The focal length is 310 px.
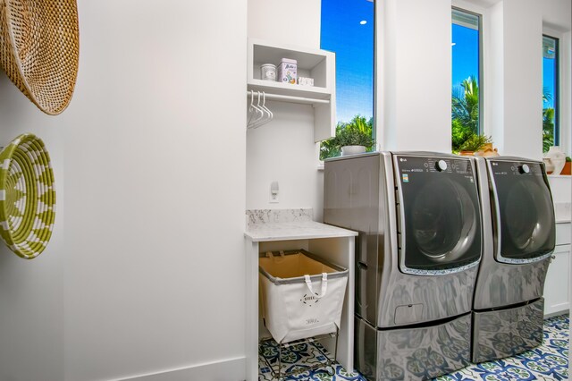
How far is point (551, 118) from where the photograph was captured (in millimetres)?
3420

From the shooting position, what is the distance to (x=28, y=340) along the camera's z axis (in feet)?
3.73

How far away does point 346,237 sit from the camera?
1.75 m

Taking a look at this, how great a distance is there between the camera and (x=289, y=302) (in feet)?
5.08

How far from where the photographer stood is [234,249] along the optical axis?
1667mm

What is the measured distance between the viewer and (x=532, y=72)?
9.87 feet

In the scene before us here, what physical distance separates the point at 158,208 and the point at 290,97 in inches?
39.7

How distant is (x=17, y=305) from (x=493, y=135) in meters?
3.59

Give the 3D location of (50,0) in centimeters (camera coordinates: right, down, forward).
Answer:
(-79, -64, 104)

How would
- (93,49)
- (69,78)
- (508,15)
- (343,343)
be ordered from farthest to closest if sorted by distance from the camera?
(508,15)
(343,343)
(93,49)
(69,78)

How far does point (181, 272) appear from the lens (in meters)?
1.58

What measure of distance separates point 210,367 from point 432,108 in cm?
246

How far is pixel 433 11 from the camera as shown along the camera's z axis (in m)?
2.57

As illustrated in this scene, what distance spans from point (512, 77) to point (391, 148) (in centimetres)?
152

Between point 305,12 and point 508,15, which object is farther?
point 508,15

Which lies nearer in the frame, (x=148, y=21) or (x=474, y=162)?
(x=148, y=21)

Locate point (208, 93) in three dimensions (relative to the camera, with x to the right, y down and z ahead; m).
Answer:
(-0.40, -0.50, 1.61)

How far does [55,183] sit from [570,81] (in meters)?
4.83

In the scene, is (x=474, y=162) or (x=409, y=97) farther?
(x=409, y=97)

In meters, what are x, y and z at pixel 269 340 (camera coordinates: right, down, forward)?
(-0.11, 1.02, 2.12)

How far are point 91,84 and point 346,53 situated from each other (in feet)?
6.14

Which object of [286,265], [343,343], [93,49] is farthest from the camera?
[286,265]

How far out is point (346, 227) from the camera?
191 centimetres
